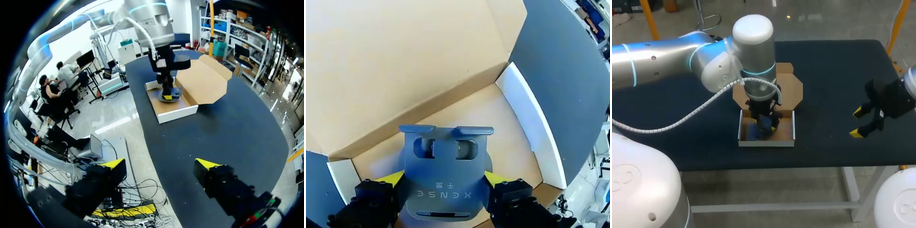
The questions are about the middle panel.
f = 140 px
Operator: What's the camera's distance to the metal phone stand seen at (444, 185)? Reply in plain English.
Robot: The metal phone stand seen at (444, 185) sits 8.3 centimeters from the camera.
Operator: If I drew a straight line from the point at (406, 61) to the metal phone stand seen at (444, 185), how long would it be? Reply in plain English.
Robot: The actual distance between the point at (406, 61) and the metal phone stand seen at (444, 185) is close to 8.3 centimeters.
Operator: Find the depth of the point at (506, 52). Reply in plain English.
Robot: Measured from the camera, the point at (506, 52) is 10.1 centimeters away.
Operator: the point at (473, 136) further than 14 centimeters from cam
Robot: No
